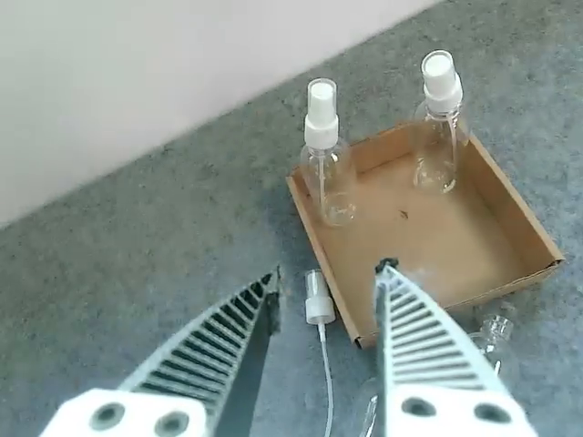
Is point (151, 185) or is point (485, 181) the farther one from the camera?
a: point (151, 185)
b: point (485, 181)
a
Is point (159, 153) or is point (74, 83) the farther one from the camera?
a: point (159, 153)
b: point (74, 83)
a
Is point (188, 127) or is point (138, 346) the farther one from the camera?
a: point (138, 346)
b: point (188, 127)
b
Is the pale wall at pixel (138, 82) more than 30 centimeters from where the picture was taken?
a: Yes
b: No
a
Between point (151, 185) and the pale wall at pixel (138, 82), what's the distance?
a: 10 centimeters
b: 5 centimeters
a
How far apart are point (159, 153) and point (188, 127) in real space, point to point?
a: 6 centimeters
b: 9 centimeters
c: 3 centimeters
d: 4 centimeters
d
